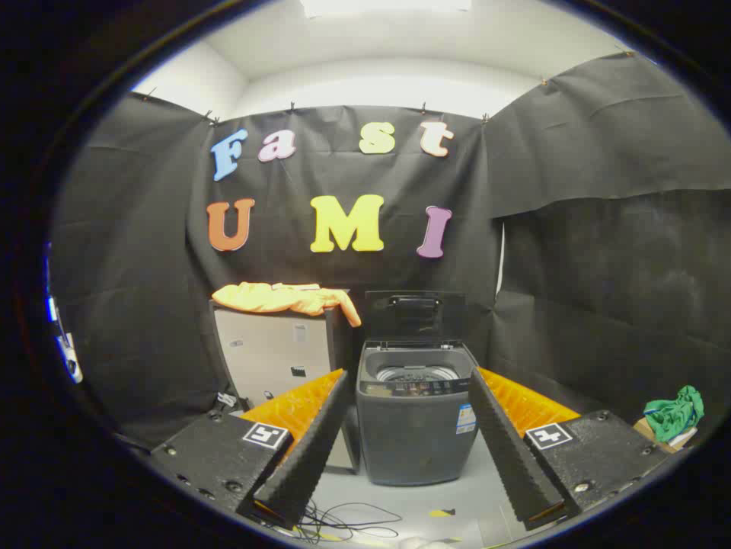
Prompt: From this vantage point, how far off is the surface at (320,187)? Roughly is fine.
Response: Close to 1177 mm.

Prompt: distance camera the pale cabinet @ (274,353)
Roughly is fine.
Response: Approximately 627 mm.

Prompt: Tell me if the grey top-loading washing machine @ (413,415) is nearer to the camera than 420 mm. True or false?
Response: False

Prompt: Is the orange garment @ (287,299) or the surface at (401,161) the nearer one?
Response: The closer one is the orange garment @ (287,299).

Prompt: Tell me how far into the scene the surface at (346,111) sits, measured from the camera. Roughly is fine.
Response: 1115 mm.

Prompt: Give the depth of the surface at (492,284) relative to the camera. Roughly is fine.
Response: Estimated at 1121 mm.

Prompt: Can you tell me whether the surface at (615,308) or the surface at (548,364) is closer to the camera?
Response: Should be the surface at (615,308).

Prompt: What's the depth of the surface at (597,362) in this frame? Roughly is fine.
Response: Roughly 474 mm from the viewpoint.

